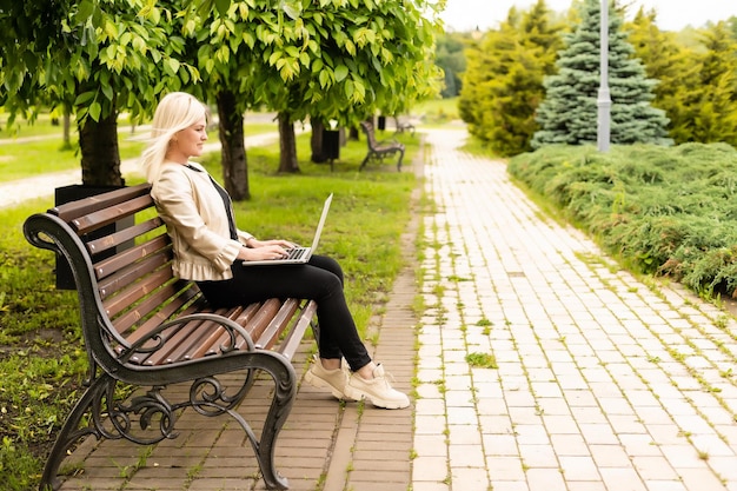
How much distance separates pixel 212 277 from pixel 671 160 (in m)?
10.3

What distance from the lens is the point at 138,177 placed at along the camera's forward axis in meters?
18.2

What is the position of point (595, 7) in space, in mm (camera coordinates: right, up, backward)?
(5623, 5900, -22469)

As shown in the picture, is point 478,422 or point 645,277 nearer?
point 478,422

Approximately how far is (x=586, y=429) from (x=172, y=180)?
7.74ft

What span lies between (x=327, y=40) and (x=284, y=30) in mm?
511

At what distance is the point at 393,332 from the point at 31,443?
2.78 metres

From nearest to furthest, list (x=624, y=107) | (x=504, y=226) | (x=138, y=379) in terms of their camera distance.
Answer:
(x=138, y=379), (x=504, y=226), (x=624, y=107)

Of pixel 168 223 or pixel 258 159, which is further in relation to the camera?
pixel 258 159

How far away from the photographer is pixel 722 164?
11.8 m

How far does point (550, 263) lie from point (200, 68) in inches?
162

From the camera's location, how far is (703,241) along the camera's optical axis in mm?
7867

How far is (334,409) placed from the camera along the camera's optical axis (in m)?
4.79

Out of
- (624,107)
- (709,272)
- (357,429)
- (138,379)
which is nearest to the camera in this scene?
(138,379)

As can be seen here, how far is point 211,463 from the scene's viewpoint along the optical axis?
159 inches

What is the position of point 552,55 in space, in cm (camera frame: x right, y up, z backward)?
(551, 567, -2708)

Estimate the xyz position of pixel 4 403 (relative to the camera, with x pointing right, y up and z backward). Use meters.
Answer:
(-1.99, -0.86, -4.95)

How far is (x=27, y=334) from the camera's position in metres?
6.38

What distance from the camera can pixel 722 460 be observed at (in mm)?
4043

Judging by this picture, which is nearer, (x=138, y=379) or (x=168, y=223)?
(x=138, y=379)

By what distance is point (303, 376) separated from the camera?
5371 millimetres

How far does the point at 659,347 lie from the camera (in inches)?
234

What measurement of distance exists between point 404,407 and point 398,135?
108ft
